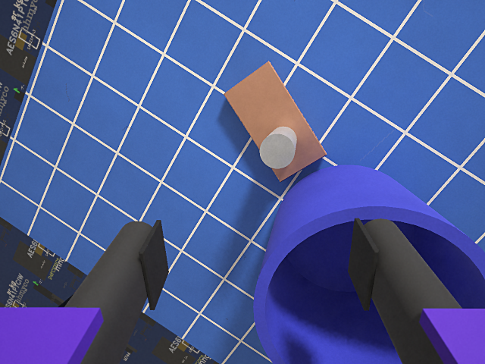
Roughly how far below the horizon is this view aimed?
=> 72 deg
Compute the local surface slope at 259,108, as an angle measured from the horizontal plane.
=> 0 deg
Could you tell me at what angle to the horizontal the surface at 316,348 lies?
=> 89 deg
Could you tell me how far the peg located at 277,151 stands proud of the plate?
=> 4 centimeters
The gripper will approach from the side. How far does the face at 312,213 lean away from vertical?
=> 1 deg
